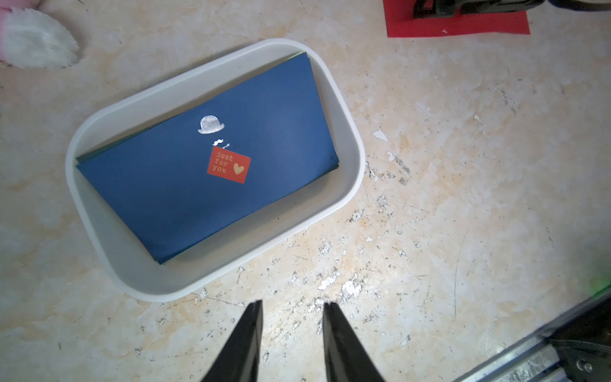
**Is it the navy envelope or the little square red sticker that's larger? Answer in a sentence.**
bigger is the navy envelope

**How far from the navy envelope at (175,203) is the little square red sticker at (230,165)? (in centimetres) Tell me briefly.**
Somewhere around 6 cm.

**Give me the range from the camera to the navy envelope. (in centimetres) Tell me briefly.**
20 cm, roughly.

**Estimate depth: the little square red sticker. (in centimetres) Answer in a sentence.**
It's roughly 21 cm from the lens.

